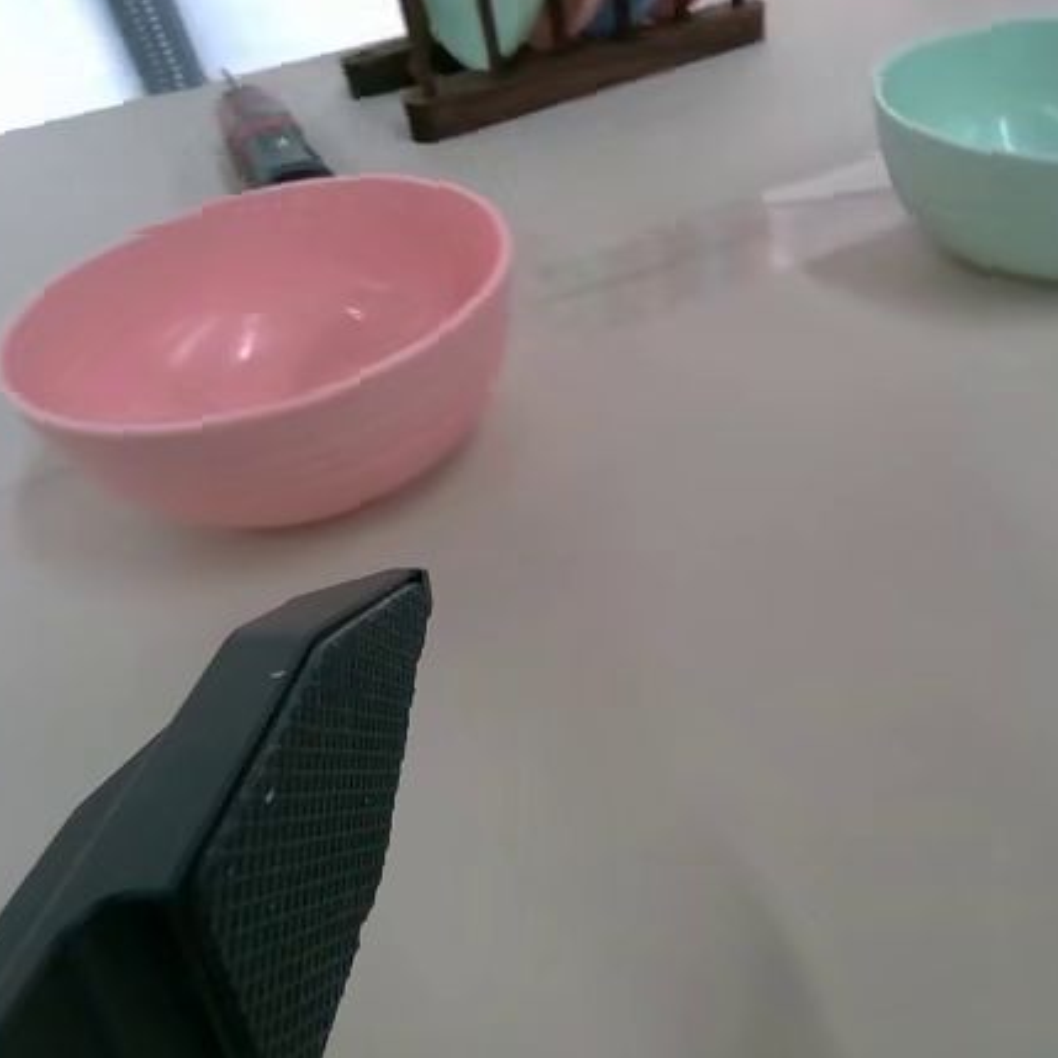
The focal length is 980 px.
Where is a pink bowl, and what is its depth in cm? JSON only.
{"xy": [267, 361], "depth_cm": 32.1}
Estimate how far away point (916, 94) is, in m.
0.364
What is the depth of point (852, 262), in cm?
35.0
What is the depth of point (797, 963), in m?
0.161
